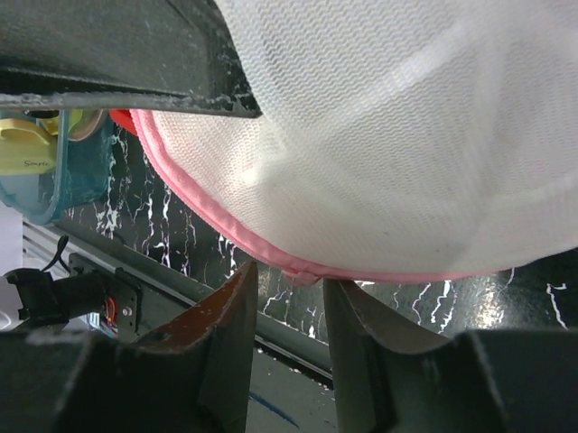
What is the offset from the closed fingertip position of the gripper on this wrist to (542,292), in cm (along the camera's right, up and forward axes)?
(18.0, -3.2, 10.0)

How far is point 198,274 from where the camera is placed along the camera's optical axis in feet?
1.46

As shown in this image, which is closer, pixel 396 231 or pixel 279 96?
pixel 279 96

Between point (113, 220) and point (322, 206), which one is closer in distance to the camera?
point (322, 206)

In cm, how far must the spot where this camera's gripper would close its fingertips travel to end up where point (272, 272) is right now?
23.6

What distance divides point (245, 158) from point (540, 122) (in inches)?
2.53

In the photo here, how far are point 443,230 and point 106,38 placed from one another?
0.09 meters

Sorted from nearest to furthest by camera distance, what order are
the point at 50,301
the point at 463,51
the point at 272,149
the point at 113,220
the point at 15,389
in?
the point at 15,389
the point at 463,51
the point at 272,149
the point at 50,301
the point at 113,220

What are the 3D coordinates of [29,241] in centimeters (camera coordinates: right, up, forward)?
(-54.0, -4.3, 71.7)

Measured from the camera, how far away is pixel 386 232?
0.10 metres

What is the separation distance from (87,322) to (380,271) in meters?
0.64

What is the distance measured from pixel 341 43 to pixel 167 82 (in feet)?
0.12

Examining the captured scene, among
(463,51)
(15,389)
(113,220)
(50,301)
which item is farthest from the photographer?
(113,220)

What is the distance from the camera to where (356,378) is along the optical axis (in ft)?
0.23

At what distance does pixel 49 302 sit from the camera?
18.25 inches

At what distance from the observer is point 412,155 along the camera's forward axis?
7.7 centimetres

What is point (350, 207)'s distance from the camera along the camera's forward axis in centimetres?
9.0

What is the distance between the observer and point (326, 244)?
0.10 m

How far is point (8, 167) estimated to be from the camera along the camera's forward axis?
0.52 m

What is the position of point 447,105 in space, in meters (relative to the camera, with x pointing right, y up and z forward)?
(0.030, 0.022, 0.068)

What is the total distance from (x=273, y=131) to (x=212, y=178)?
0.03 metres

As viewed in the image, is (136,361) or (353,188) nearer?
(136,361)

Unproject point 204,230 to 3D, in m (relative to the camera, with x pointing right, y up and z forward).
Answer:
(-0.107, -0.012, 0.431)

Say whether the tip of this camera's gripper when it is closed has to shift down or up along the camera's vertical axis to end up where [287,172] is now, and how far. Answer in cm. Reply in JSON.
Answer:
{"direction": "up", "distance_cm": 3.1}

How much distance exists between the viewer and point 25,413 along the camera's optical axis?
3.0 cm

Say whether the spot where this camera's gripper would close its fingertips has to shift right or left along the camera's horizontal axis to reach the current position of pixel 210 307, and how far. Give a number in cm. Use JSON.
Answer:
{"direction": "left", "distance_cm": 2.0}

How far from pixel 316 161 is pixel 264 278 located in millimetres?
318
